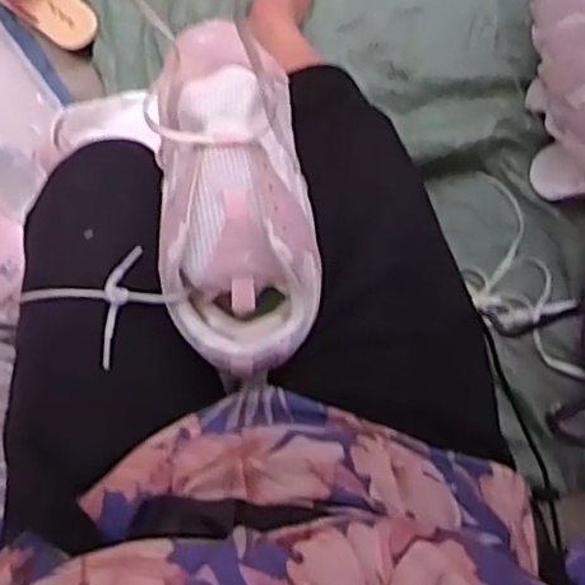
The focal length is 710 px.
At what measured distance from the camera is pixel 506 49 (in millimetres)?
908

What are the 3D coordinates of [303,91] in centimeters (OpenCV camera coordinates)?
(1.0, -18.7, 63.7)

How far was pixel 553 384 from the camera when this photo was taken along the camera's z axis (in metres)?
0.878

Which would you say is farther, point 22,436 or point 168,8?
point 168,8

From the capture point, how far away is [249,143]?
0.513 metres

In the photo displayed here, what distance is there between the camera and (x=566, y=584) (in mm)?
807

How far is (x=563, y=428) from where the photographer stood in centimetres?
86.9

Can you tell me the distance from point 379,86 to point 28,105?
45.8 centimetres

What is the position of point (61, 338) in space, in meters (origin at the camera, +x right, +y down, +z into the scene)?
(-0.173, 0.031, 0.544)

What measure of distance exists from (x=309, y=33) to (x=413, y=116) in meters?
0.187

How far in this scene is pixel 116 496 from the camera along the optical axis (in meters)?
0.436

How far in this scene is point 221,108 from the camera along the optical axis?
51.7 centimetres

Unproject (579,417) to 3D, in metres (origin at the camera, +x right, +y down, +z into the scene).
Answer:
(0.335, 0.139, 0.873)

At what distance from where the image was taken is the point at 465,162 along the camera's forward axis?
2.889 ft

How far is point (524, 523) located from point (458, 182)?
489 millimetres

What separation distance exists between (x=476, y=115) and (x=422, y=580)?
710mm

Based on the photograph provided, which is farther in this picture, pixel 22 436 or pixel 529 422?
pixel 529 422

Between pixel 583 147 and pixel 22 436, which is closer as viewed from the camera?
pixel 22 436

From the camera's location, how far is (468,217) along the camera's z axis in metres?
0.898

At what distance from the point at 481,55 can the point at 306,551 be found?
2.487 feet

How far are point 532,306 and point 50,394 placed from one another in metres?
0.588
